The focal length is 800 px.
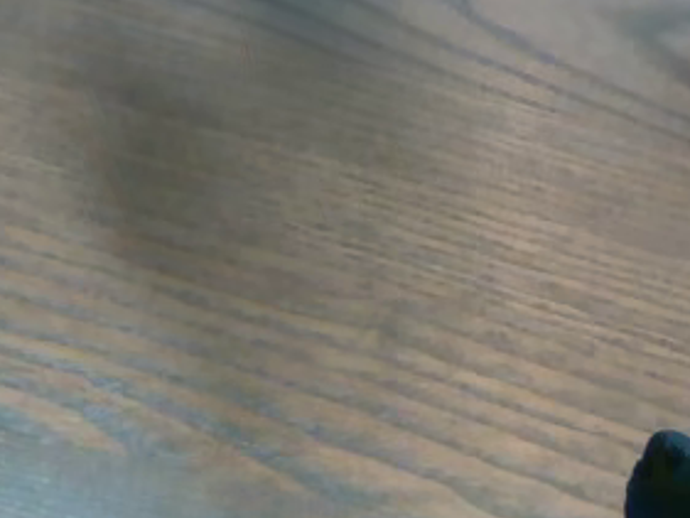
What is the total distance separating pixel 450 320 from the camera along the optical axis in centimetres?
36.1

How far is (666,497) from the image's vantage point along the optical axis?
0.096 meters

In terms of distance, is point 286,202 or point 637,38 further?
point 637,38

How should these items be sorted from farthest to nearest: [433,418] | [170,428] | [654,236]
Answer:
[654,236] > [433,418] > [170,428]

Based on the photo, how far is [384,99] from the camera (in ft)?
1.227

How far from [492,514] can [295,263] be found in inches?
5.18

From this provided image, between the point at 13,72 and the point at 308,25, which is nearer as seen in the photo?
the point at 13,72

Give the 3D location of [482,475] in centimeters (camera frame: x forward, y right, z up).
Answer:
(35.1, 5.6, -9.0)

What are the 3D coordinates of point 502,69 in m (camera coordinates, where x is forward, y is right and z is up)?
(0.394, 0.075, 0.093)

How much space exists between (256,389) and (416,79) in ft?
0.535

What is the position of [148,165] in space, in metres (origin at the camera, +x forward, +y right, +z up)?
(0.337, -0.086, 0.040)

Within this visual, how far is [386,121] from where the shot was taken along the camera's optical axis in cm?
37.2

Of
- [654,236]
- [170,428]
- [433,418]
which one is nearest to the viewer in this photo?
[170,428]

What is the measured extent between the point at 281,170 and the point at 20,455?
159mm

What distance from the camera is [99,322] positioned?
0.319 metres

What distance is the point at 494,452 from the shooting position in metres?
0.354

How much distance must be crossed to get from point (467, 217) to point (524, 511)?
12.7 cm

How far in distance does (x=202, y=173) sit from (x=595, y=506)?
22.0cm

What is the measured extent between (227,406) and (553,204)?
7.03 inches

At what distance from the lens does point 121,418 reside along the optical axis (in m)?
0.314

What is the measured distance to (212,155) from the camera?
346mm

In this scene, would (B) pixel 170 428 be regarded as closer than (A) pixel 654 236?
Yes

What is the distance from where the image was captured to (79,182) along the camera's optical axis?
12.90 inches
